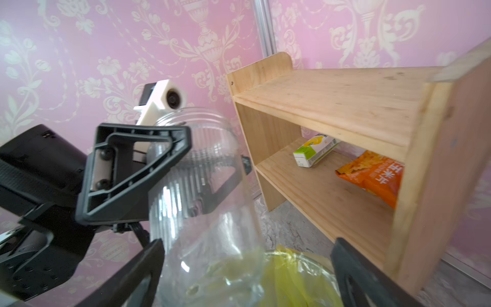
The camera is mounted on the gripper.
> if the hand moves 500 millimeters straight ahead, does it still fall short of the orange snack bag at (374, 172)
Answer in JSON.
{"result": false}
> Tell me whether the orange snack bag sits left of the fingers. Answer in JSON.
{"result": false}
